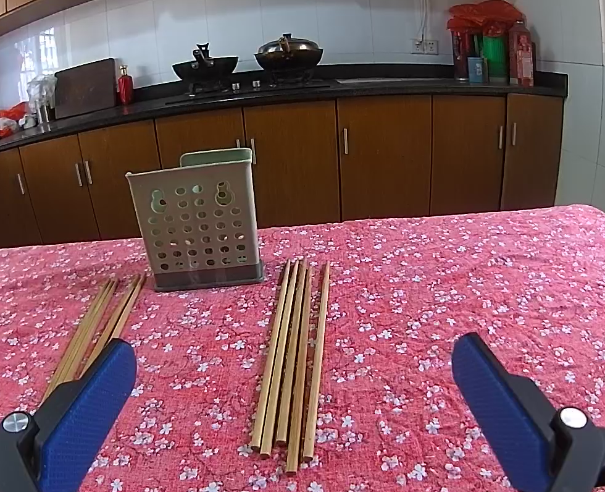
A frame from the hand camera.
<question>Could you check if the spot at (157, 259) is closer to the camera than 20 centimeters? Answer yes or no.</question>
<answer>No.</answer>
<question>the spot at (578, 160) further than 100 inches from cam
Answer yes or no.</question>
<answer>No.</answer>
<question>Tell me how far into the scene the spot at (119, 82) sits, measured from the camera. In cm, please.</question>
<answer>About 177.3 centimeters.</answer>
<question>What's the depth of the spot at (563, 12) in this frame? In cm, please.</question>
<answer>About 125.9 centimeters.</answer>
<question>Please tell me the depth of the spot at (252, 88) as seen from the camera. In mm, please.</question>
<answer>Somewhere near 1571 millimeters.</answer>
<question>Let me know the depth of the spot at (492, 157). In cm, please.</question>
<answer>Approximately 156.8 centimeters.</answer>
